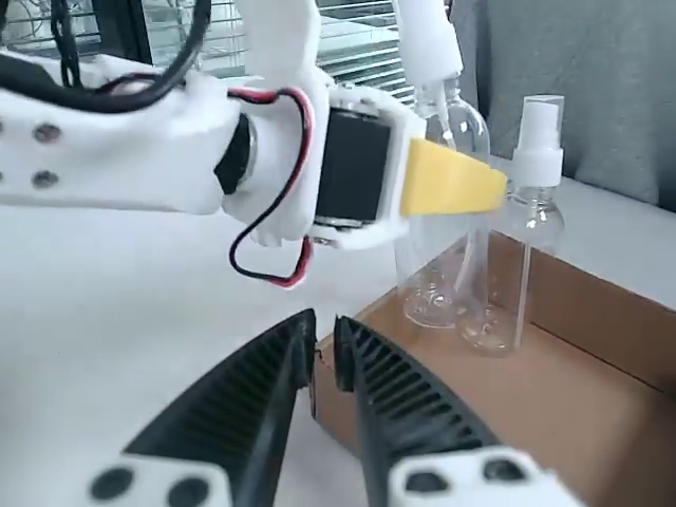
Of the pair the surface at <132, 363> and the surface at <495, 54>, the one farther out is the surface at <495, 54>.
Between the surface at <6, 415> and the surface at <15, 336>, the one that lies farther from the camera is the surface at <15, 336>.
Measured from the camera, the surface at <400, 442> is 86 millimeters away.
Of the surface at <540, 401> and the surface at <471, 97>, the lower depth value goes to the surface at <540, 401>.
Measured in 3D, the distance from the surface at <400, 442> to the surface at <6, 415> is 244 millimeters.
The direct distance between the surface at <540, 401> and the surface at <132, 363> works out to 229 millimeters.
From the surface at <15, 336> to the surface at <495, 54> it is 446 millimeters.
